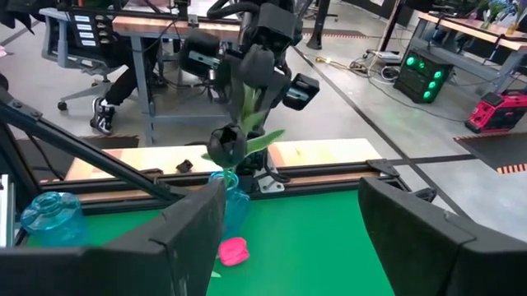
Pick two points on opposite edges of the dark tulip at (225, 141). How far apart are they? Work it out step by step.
True size ≈ 5.4 cm
Opposite edges: (218, 128), (237, 165)
Size in the image = sqrt((237 - 218)^2 + (165 - 128)^2) = 42 px
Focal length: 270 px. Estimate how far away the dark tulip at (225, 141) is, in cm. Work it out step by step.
Depth = focal length * true size / size in the image = 270 * 5.4 / 42 = 34.7 cm
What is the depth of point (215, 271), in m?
0.422
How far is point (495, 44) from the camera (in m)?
2.527
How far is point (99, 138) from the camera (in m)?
1.867
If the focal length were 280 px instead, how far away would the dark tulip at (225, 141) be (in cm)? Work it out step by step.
Depth = focal length * true size / size in the image = 280 * 5.4 / 42 = 36.0 cm
